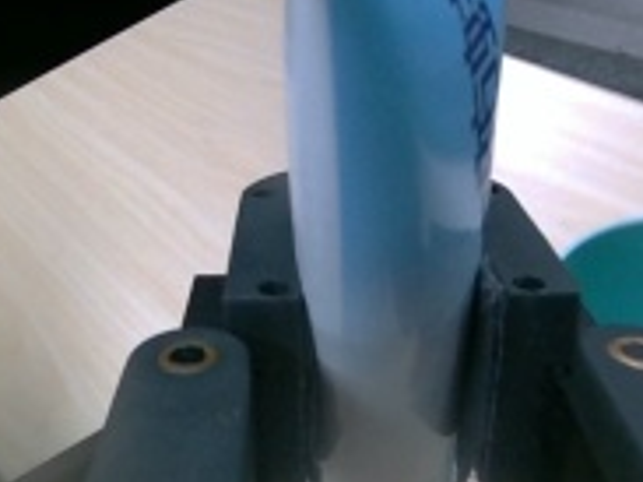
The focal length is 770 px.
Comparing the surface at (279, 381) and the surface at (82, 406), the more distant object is the surface at (82, 406).
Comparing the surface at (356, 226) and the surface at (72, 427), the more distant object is the surface at (72, 427).
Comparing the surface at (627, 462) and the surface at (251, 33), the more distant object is the surface at (251, 33).
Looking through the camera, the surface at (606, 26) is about 166 centimeters away.
